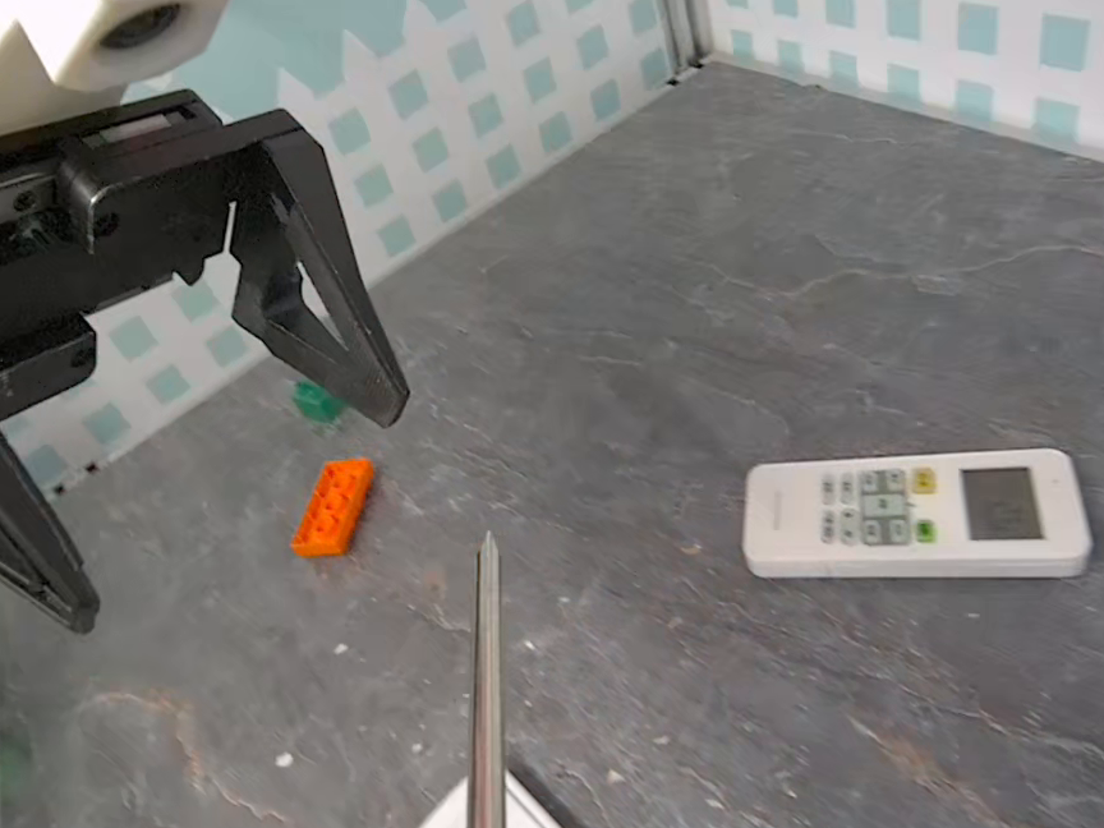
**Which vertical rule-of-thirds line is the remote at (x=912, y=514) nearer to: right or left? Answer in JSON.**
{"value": "right"}

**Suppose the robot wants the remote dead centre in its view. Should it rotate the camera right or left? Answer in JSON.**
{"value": "right"}

